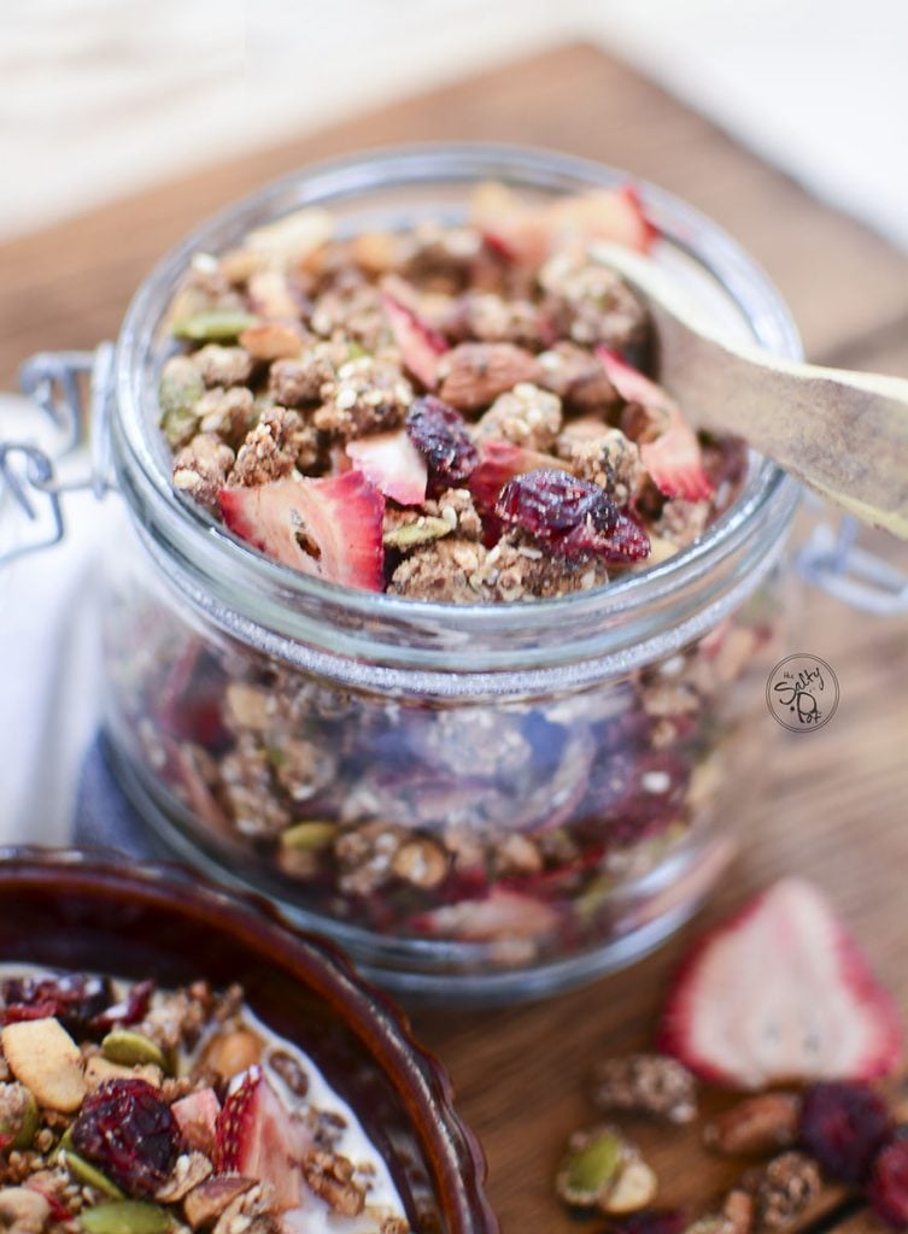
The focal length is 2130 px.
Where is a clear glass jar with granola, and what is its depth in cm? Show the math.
Position in the image: (439, 568)
Edges: (390, 154), (501, 993)
Apparent span = sqrt((501 - 390)**2 + (993 - 154)**2) = 846 px
True span ~ 11.9 cm
Distance from the camera = focal length * true span / apparent span = 2130 * 11.9 / 846 = 30.0 cm
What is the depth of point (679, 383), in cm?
31.3
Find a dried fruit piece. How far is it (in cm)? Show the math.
Position in the image: (314, 526)
Edges: (220, 499), (382, 547)
Apparent span = sqrt((382 - 220)**2 + (547 - 499)**2) = 169 px
True span ~ 2.2 cm
Distance from the camera = focal length * true span / apparent span = 2130 * 2.2 / 169 = 27.7 cm
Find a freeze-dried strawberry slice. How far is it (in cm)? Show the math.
Position in the image: (560, 221)
Edges: (473, 221), (649, 221)
Apparent span = 649 - 473 = 176 px
True span ~ 2.8 cm
Distance from the camera = focal length * true span / apparent span = 2130 * 2.8 / 176 = 33.9 cm
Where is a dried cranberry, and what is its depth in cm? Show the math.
Position in the image: (569, 516)
Edges: (502, 489), (649, 548)
Apparent span = sqrt((649 - 502)**2 + (548 - 489)**2) = 158 px
True span ~ 2.1 cm
Distance from the camera = focal length * true span / apparent span = 2130 * 2.1 / 158 = 28.3 cm
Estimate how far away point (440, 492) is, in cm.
28.7
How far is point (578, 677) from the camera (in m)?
0.283
